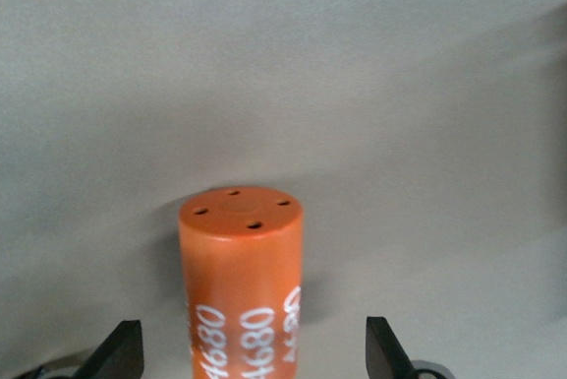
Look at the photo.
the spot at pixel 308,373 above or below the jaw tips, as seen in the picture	below
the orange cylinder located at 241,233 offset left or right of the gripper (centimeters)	0.3 left
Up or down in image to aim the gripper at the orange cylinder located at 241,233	up
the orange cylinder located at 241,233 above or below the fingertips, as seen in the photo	above
